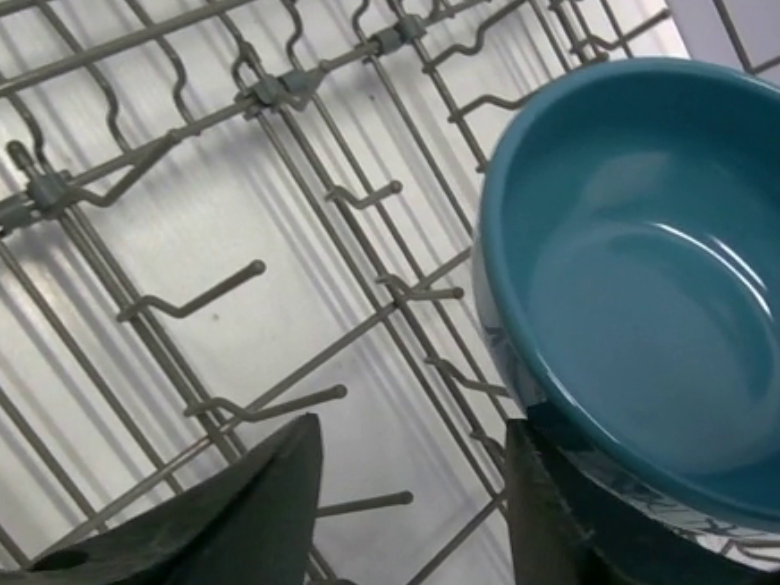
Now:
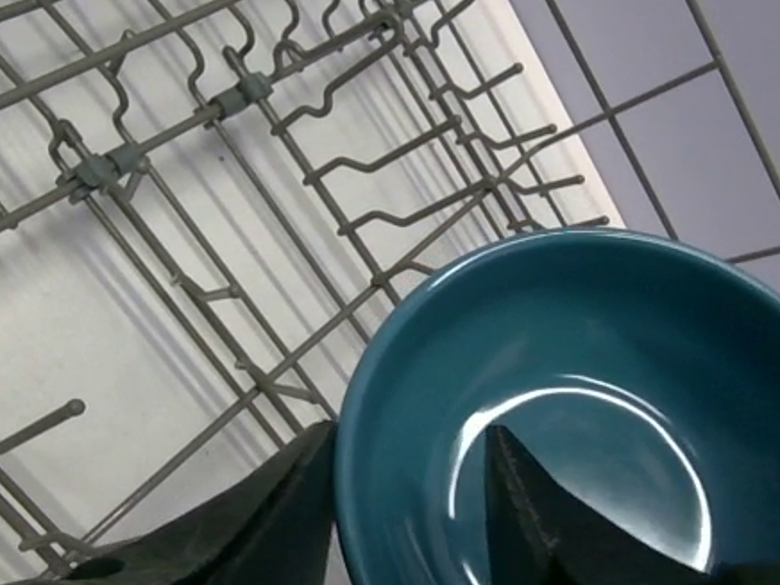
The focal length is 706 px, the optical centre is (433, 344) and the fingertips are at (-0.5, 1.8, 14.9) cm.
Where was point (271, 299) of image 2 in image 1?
[407, 231]
